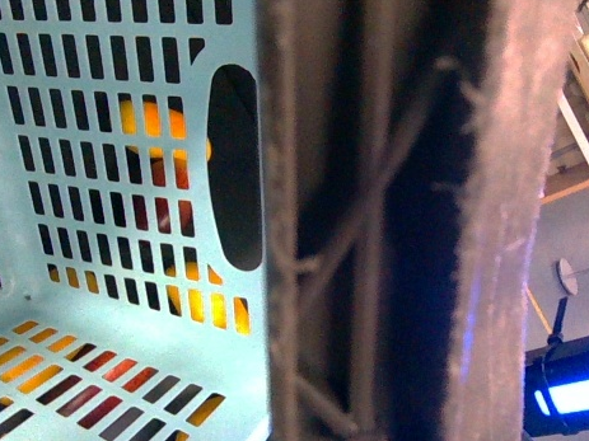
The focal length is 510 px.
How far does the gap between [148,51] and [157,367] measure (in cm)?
17.2

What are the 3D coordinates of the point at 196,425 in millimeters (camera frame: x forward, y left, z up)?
(262, 51, -106)

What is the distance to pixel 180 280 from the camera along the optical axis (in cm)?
29.9

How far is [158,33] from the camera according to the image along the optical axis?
25.3 cm

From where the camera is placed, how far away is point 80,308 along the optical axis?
0.338m

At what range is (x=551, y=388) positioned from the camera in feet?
1.012

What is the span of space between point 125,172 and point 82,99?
4.6cm

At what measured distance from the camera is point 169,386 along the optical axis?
11.17 inches

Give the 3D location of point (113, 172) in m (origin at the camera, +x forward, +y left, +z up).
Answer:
(0.292, 0.100, 0.026)

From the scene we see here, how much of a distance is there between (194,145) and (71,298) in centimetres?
15.0

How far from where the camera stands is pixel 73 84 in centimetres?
28.2

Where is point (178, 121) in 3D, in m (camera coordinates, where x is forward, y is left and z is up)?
(0.269, 0.059, 0.051)

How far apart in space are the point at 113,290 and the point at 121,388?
0.066 m

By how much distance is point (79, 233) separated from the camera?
1.067 ft

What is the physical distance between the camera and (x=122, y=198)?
30.6 centimetres

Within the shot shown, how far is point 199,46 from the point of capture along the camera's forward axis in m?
0.247

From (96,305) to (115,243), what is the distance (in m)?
0.052

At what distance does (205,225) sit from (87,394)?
115 millimetres
